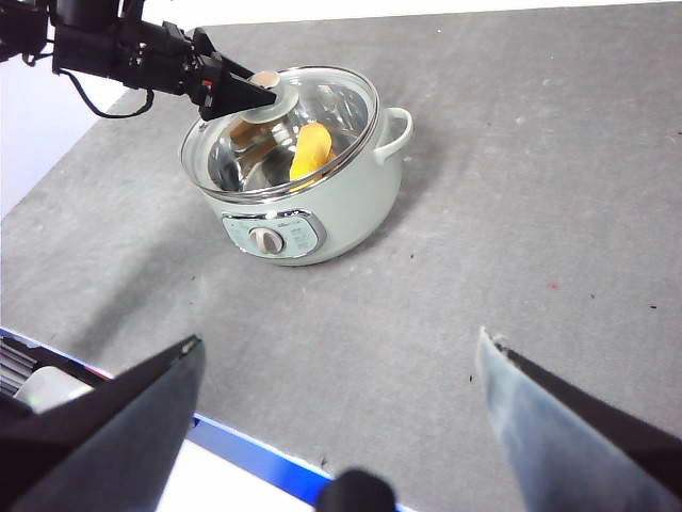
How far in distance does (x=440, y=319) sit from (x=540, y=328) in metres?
0.10

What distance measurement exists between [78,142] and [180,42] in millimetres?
622

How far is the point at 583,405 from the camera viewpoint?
3.69 inches

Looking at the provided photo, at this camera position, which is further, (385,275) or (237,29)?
(237,29)

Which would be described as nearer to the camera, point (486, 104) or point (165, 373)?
point (165, 373)

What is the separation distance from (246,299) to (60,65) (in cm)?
31.0

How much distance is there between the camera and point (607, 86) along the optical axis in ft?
2.09

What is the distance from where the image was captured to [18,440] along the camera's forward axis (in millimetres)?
69

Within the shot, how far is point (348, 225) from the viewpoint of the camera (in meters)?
0.54

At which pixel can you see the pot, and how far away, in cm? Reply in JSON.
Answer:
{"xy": [310, 181], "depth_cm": 48.6}

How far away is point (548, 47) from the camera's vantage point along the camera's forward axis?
71.9 centimetres

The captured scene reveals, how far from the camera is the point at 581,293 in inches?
18.95

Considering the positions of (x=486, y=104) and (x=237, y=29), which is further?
(x=237, y=29)

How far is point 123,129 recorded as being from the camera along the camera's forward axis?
925 mm

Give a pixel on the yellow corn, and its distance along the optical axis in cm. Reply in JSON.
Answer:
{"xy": [310, 149], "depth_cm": 60.4}

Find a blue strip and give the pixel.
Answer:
(246, 449)

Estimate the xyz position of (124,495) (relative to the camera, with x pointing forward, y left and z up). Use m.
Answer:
(0.090, 0.042, -0.045)

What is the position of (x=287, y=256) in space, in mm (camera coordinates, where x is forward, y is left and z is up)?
(552, 72, -2)

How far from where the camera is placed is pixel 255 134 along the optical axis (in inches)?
25.05

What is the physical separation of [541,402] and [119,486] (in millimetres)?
84
